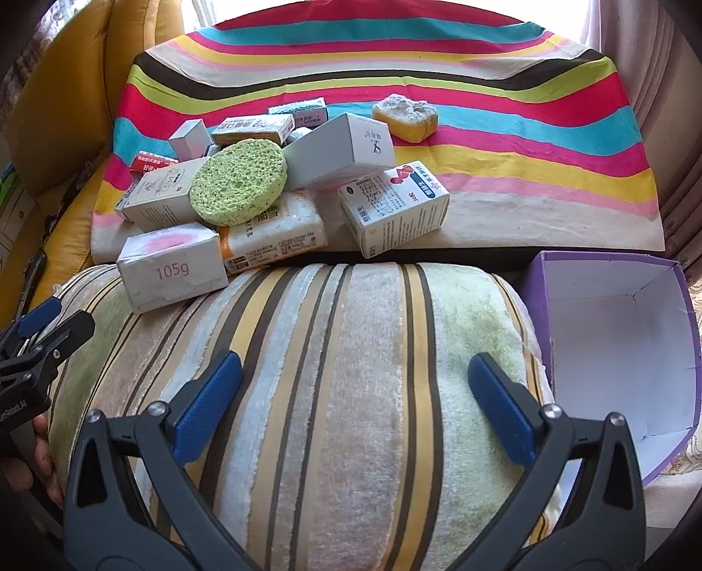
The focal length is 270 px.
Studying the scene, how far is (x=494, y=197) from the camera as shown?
216mm

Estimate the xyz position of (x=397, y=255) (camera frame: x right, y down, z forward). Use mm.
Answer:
(32, -14, 200)

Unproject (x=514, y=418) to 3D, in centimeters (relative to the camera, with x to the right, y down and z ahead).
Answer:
(5.1, 4.6, 6.6)

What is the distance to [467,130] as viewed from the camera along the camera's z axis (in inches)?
10.52

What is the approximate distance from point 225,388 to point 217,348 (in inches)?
1.26

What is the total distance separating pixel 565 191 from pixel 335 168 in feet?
0.829

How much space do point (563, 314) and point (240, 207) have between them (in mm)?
321

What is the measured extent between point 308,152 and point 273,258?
0.077 metres

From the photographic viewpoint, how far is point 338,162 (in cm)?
15.4

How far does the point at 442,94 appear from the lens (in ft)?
1.041

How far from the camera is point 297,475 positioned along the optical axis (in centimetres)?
6.8

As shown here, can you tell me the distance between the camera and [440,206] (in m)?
0.176

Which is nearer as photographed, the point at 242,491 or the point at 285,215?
the point at 242,491

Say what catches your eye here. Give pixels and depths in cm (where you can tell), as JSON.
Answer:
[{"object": "striped velvet cushion", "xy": [351, 352], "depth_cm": 10.3}, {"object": "yellow sponge", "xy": [406, 115], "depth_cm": 23.7}, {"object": "round green sponge", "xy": [239, 181], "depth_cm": 17.1}, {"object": "open purple box", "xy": [614, 334]}, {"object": "rainbow-striped cloth", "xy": [483, 145], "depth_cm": 25.3}]

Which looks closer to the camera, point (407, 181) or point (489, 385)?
point (489, 385)

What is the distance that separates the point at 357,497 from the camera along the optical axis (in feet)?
0.205

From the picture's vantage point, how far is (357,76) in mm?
363

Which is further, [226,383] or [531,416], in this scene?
[226,383]
